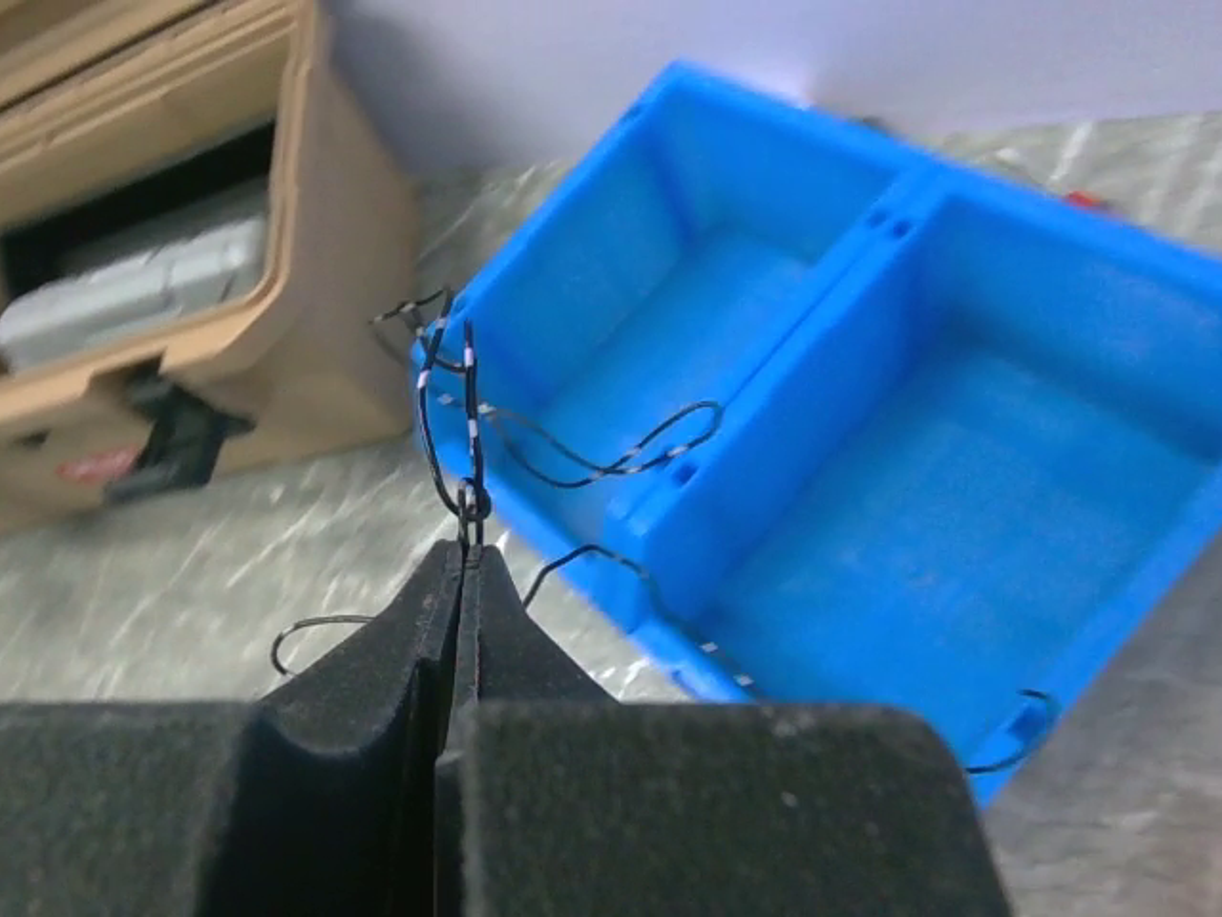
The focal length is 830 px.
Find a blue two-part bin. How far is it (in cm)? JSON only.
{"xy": [995, 373], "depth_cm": 40.3}
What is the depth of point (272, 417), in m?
0.489
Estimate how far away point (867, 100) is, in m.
0.475
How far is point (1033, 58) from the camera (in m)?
0.423
